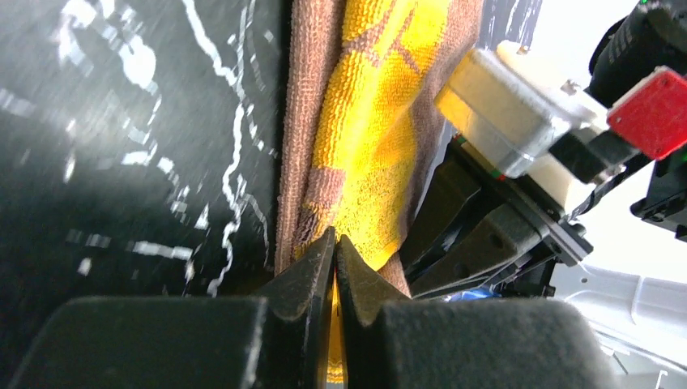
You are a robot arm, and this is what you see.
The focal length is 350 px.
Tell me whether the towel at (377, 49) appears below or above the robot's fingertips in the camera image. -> Above
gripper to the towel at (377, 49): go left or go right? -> Right
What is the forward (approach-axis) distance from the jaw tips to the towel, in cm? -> 3.4 centimetres
